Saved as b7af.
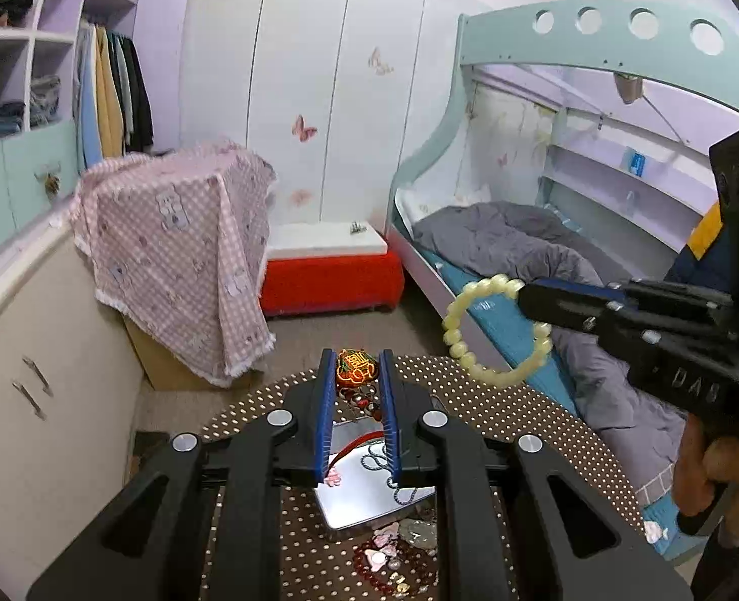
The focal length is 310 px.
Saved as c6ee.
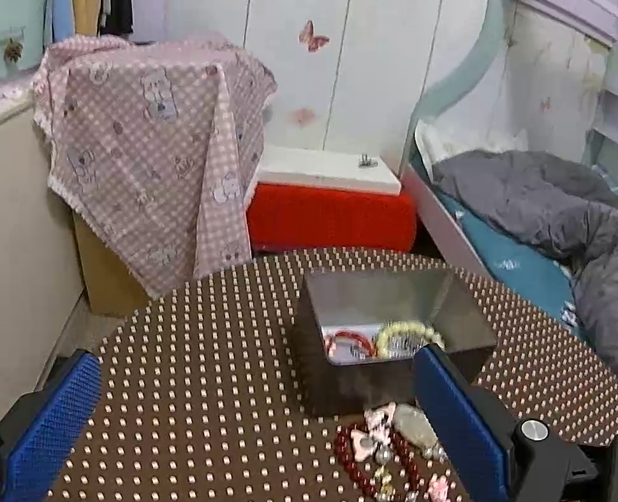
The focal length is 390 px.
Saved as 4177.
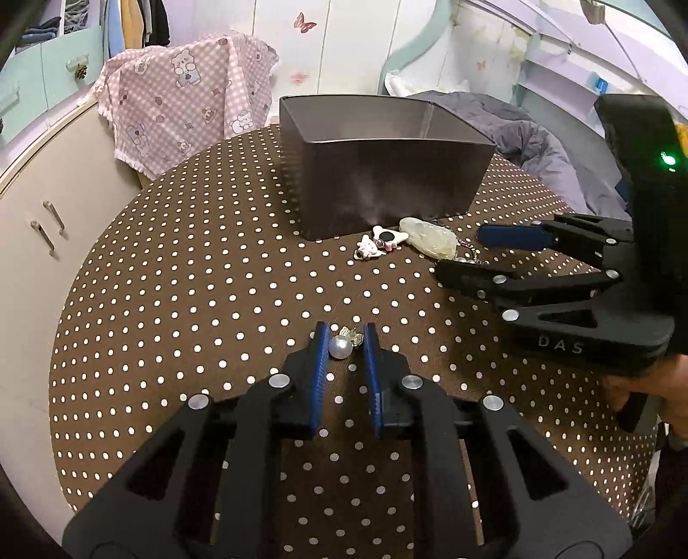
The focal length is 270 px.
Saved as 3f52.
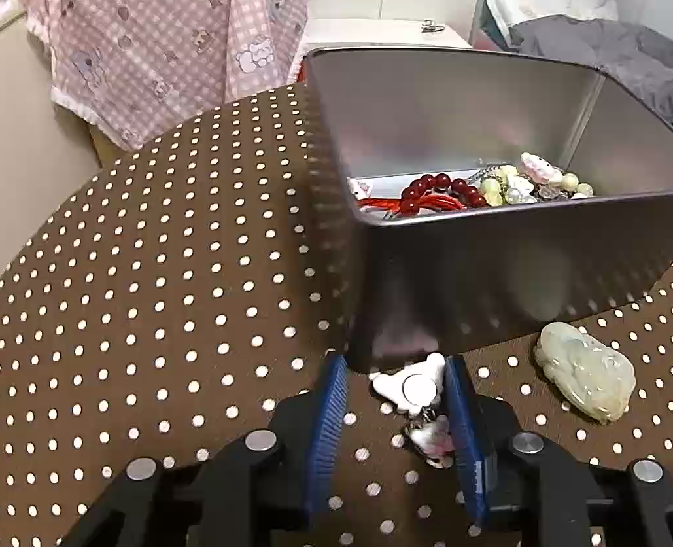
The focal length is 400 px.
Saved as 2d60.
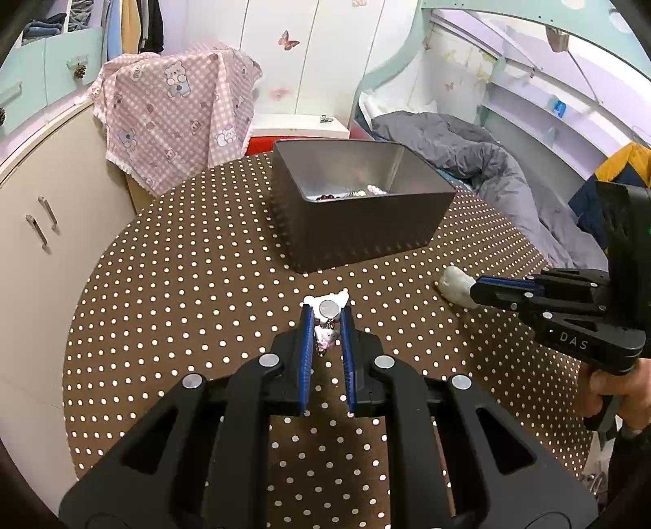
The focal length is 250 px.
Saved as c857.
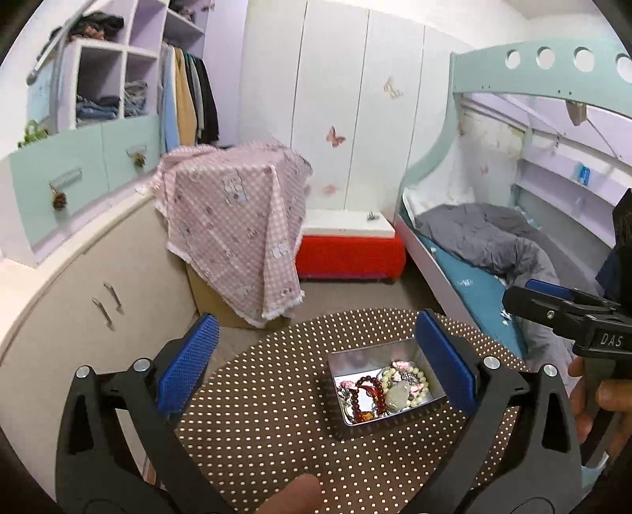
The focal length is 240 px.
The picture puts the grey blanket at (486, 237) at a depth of 108.0 centimetres.
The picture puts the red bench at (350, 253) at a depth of 141.8 centimetres.
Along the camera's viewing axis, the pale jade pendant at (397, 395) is 24.9 centimetres out.
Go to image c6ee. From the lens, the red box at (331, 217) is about 147.8 centimetres away.
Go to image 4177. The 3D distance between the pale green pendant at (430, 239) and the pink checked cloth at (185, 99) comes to 84.5 centimetres.
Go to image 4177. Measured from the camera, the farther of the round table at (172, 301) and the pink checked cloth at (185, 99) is the pink checked cloth.
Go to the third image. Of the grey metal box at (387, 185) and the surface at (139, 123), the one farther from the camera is the surface at (139, 123).
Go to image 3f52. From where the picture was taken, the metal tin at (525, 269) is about 9.8 centimetres away.
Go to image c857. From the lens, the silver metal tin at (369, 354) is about 26.9 centimetres away.
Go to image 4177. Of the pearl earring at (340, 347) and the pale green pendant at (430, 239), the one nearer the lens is the pearl earring.
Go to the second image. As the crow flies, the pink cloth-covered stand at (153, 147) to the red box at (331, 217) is 76.9 centimetres.
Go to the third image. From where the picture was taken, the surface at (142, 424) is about 8.0 centimetres away.
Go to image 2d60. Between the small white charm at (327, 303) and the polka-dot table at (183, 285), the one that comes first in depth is the small white charm.
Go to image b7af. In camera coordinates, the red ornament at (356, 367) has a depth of 12.2 centimetres.
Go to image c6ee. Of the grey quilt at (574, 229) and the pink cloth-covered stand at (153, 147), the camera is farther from the grey quilt.
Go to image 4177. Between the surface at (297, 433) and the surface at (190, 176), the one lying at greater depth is the surface at (190, 176).
